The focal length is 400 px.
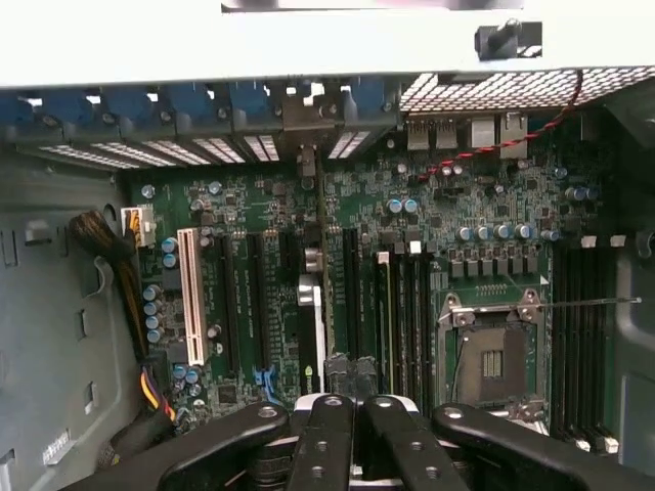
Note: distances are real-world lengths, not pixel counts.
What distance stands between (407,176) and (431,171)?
2.6 centimetres

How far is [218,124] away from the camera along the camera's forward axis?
0.148m

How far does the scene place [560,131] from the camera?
264mm

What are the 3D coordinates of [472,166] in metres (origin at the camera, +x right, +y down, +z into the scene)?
(0.096, -0.056, 0.264)

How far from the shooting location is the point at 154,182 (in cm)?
25.4

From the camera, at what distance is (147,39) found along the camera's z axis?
10.6cm

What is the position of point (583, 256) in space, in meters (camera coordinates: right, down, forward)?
(0.176, 0.004, 0.273)

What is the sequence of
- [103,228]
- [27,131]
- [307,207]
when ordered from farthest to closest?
[307,207] > [103,228] > [27,131]

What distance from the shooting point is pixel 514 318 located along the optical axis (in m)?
0.276

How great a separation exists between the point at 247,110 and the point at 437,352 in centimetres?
20.7

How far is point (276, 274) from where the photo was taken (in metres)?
0.265

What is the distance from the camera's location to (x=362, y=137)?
0.180 metres

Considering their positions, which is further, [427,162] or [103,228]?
[427,162]

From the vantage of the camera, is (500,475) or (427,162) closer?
(500,475)

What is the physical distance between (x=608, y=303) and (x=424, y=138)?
17.8 centimetres

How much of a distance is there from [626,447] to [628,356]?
0.218 ft

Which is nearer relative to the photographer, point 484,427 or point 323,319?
point 484,427

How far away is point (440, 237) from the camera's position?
269mm

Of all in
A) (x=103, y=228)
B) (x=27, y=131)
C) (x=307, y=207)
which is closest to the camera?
(x=27, y=131)

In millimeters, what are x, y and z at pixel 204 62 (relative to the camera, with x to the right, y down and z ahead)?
(-33, -50, 108)

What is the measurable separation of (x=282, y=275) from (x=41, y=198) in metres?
0.138

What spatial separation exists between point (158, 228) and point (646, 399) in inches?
13.39

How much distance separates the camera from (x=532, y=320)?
0.276 metres
